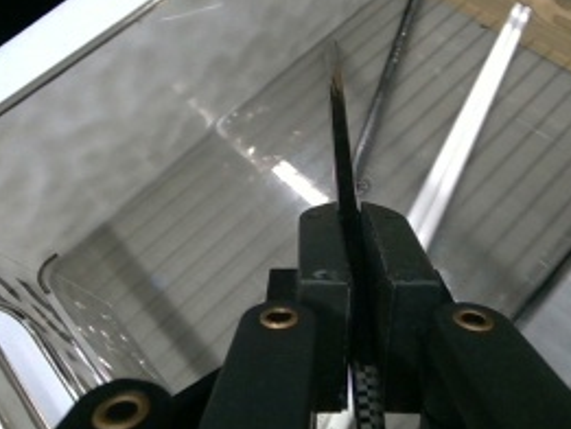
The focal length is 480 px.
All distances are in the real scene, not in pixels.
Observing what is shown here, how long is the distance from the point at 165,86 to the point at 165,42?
1.9 cm

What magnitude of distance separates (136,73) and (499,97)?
158 millimetres

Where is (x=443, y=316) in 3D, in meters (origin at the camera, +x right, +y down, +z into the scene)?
(0.023, 0.015, 0.069)

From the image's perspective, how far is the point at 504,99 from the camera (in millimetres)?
213

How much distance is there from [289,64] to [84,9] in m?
0.14

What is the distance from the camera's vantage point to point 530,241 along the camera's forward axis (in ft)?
0.61

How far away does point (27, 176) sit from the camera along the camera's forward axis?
6.91 inches

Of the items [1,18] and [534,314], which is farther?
[1,18]

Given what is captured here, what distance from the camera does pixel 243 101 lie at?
0.757 feet

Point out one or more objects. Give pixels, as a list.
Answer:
- thin dark knife [340, 130]

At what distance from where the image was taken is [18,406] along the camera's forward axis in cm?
12.2

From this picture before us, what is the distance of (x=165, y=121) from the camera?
0.674 ft

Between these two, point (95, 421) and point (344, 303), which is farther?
point (344, 303)

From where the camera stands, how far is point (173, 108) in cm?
20.4

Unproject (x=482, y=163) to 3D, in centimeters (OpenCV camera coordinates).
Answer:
(8.5, -2.2, 20.2)

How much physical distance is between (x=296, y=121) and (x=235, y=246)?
6.6 cm

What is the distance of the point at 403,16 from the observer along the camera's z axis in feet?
0.79

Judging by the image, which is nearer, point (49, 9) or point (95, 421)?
point (95, 421)
